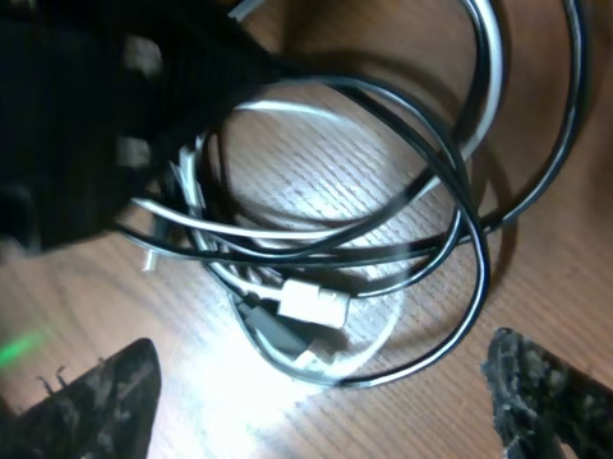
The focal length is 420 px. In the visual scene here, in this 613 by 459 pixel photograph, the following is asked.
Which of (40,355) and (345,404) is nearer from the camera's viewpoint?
(345,404)

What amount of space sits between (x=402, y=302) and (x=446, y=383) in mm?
37

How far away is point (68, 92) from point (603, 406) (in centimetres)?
10.6

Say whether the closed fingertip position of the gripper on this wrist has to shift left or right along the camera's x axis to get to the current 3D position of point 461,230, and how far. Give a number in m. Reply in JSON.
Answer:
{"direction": "right", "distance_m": 0.050}

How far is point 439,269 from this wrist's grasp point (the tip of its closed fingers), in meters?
0.073

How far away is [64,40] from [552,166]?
0.129 metres

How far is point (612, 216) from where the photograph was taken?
0.401ft

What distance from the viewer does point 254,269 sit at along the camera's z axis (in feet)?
0.579

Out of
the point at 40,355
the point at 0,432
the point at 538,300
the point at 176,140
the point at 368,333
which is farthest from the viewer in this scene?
the point at 40,355

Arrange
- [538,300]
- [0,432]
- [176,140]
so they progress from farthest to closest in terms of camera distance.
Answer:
[538,300] → [176,140] → [0,432]

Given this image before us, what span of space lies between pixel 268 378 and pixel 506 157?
14.0 cm

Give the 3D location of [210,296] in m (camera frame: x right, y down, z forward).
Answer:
(-0.045, 0.031, 0.195)

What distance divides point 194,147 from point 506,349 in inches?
5.22

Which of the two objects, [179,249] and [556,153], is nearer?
[556,153]

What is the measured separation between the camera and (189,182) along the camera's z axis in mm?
173

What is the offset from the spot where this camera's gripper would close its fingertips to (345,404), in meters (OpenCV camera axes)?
(0.016, 0.043, 0.088)

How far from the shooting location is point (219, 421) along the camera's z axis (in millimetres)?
219

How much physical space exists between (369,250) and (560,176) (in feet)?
0.219

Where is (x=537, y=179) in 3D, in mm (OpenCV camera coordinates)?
(72, -16, 127)

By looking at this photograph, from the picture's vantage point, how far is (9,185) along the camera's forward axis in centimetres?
7.5

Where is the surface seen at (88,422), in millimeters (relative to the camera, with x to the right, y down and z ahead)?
(-41, 37, 79)

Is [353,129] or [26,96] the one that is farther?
[353,129]

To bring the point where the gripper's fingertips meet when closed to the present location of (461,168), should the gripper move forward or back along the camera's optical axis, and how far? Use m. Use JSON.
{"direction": "forward", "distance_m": 0.035}

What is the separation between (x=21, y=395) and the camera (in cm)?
29.5

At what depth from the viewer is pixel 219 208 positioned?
0.583ft

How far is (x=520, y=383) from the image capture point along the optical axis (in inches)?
3.23

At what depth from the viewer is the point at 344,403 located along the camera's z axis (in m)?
0.183
